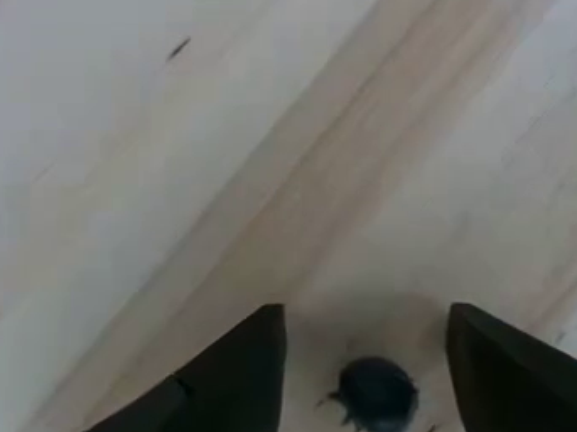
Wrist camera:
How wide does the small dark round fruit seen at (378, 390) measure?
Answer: 1.5 cm
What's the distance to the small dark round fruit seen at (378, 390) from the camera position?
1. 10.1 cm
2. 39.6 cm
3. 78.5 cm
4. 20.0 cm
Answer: 1
